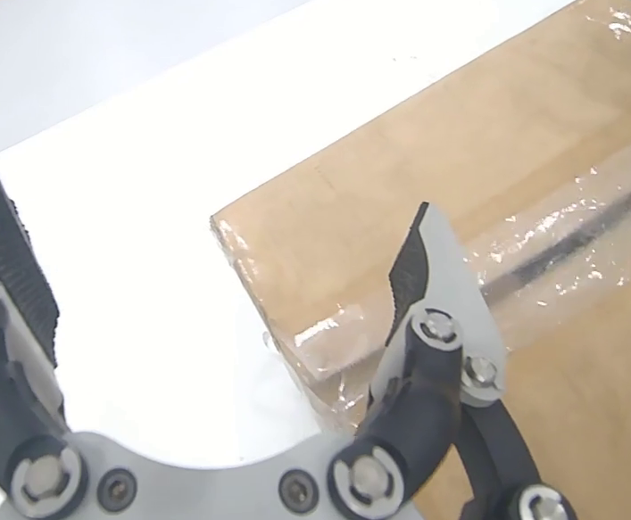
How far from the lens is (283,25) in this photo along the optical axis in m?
0.526

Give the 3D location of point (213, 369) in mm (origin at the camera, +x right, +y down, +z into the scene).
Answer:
(-91, 100, 396)

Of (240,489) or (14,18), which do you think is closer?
(240,489)

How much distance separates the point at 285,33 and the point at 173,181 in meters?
0.246

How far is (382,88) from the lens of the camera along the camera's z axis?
1.590ft

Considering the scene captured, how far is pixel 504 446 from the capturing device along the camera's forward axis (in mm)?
93

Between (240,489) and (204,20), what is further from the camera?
(204,20)

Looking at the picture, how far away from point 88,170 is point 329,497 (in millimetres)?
508

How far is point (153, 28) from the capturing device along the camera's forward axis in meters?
1.399

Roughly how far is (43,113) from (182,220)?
1.262 meters

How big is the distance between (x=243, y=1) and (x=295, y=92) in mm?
1203

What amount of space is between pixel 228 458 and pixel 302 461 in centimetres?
33.6

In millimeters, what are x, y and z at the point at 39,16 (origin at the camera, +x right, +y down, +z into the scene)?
(-1153, -1031, 1478)

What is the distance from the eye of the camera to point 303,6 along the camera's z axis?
21.02 inches

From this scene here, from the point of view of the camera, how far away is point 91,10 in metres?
1.462

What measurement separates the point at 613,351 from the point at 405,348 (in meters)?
0.174

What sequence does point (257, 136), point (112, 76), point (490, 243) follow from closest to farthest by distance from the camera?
1. point (490, 243)
2. point (257, 136)
3. point (112, 76)

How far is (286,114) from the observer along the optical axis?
1.578 ft

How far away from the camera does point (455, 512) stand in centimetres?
20.3

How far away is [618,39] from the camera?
0.284 m

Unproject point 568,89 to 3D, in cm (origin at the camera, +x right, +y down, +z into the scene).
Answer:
(15.0, -10.1, 27.4)

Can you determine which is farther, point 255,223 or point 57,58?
point 57,58

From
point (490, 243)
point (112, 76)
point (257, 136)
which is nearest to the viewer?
point (490, 243)
